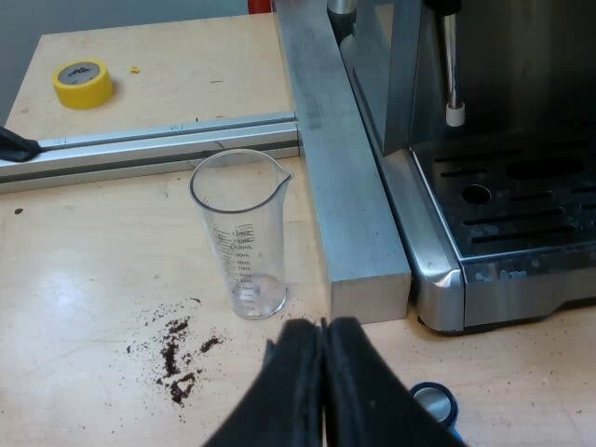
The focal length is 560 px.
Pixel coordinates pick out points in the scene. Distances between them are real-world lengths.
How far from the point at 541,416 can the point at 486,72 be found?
222mm

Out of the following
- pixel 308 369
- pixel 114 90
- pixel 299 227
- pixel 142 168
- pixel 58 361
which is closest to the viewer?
pixel 308 369

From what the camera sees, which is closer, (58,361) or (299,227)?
(58,361)

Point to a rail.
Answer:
(149, 150)

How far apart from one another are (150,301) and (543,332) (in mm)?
269

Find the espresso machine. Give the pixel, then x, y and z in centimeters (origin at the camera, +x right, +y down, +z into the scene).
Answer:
(503, 185), at (13.4, -3.5, 38.6)

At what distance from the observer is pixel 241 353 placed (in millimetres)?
371

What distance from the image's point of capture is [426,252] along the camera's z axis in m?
0.352

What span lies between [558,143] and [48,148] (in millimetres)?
411

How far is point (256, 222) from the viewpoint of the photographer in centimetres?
31.5

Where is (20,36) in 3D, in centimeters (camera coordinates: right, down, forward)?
(-38.8, -27.4, 77.4)

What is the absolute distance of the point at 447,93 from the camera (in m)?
0.388

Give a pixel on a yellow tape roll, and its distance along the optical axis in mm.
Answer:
(84,82), 555 mm

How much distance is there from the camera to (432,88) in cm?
38.7

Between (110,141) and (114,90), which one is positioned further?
(114,90)

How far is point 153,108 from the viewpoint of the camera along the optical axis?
560mm

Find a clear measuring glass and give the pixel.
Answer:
(241, 233)

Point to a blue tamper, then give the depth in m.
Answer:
[436, 405], 0.323 m

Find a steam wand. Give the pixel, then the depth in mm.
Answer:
(453, 65), 365 mm

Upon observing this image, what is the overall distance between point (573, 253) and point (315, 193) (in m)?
0.170

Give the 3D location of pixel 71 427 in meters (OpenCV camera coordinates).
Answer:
(-0.141, 0.115, 0.342)

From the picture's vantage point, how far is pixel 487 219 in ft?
1.205

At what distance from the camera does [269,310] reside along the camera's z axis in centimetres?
38.4
